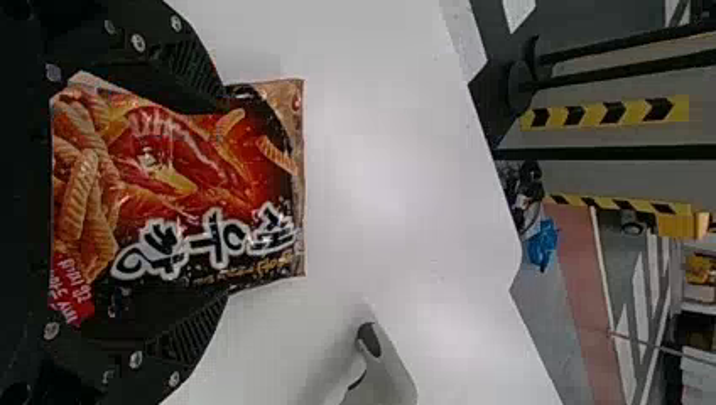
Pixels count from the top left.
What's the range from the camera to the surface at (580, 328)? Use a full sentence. The surface at (580, 328) is at a depth of 142.0 in.
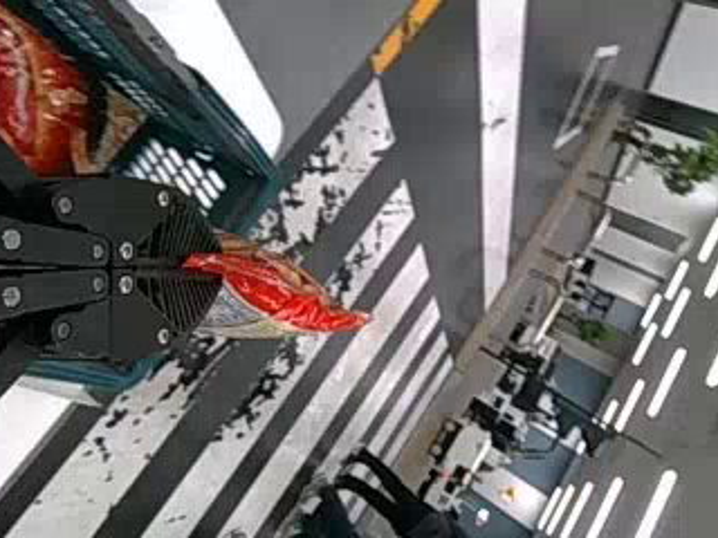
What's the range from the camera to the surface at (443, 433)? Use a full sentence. The surface at (443, 433) is at a depth of 278.9 in.
